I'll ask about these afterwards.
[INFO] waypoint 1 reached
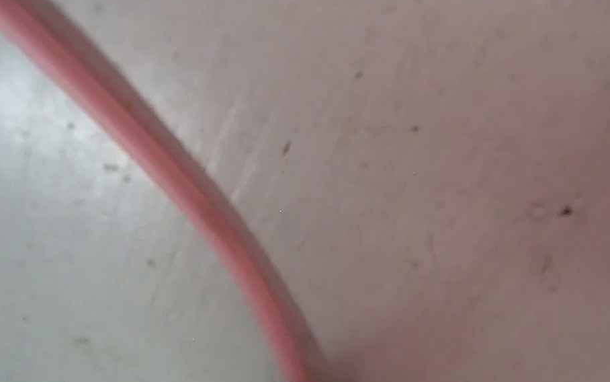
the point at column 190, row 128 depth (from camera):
0.067 m
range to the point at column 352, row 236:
0.076 m
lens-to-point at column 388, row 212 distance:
0.074 m
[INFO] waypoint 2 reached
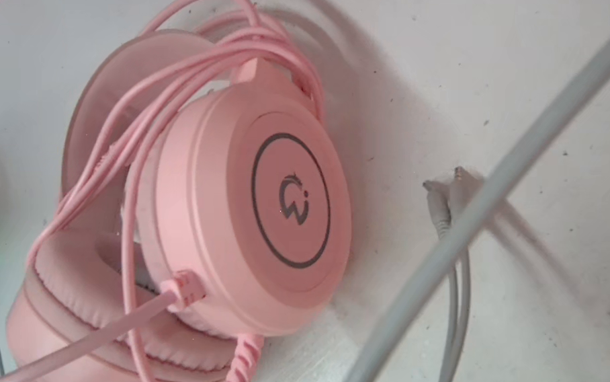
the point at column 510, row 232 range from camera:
0.196 m
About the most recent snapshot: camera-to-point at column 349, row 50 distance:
0.258 m
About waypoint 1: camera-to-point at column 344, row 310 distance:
0.084 m
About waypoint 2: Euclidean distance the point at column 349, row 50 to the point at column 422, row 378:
0.166 m
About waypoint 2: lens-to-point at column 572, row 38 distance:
0.201 m
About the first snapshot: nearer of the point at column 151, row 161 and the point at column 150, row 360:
The point at column 151, row 161
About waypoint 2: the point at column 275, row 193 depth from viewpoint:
0.177 m
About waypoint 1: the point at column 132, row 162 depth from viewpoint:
0.070 m
